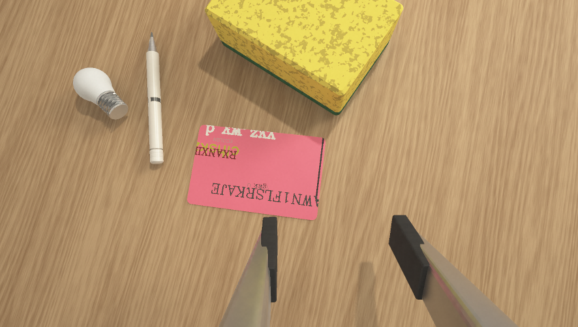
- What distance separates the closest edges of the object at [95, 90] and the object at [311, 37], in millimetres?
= 77
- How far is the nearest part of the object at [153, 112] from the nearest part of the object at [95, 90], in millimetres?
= 13
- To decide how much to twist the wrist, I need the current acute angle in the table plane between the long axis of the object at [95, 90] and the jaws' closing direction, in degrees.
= 45
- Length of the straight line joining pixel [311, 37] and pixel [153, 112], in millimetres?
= 115
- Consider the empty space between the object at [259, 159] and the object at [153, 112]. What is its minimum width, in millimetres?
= 20
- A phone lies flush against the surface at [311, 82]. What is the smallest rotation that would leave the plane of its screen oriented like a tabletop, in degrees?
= 89
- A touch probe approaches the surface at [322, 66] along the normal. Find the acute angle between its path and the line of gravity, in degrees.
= 0
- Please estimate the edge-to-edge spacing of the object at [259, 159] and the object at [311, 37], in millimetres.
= 17
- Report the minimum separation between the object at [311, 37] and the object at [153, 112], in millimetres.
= 46
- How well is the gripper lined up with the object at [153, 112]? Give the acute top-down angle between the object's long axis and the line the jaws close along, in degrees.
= 85
